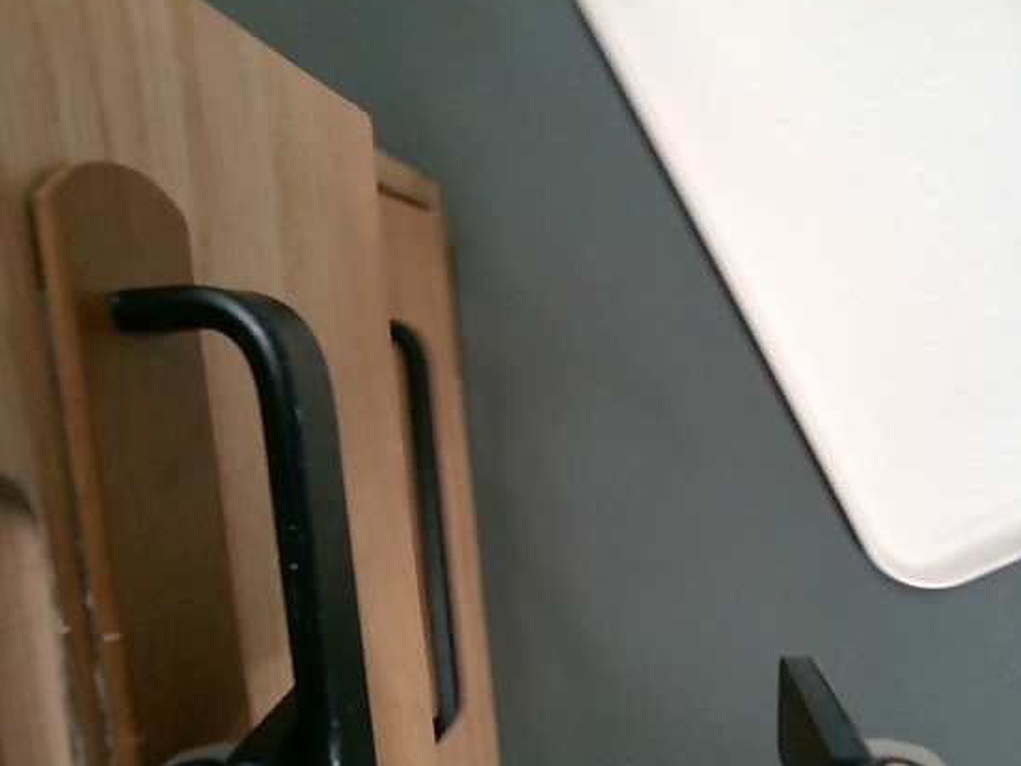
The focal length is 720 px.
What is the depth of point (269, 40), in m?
0.40
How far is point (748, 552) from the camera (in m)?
0.39
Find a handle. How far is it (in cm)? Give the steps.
Location: (436, 578)
Edge pixels: (407, 327), (450, 721)
Size in the image = sqrt((450 - 407)**2 + (721 - 327)**2) = 396 px
Actual size ~ 15.7 cm
Depth = focal length * actual size / size in the image = 720 * 15.7 / 396 = 28.5 cm
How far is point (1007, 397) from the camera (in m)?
0.36
